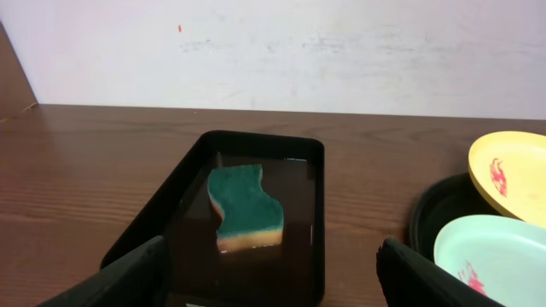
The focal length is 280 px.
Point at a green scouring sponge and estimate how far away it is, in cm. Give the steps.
Location: (249, 211)
Opposite edges: (216, 211), (277, 201)
Size in pixels = sqrt((277 - 216)^2 + (211 - 201)^2) = 62 px
Actual size ≈ 6.9 cm
Depth = focal length * actual size / size in pixels = 280 * 6.9 / 62 = 31.2 cm
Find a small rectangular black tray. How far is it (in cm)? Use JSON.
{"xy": [266, 277], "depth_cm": 26.5}
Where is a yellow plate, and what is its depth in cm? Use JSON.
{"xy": [507, 154], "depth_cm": 39.6}
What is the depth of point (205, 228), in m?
0.315
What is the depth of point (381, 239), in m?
0.310
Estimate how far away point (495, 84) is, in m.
0.569
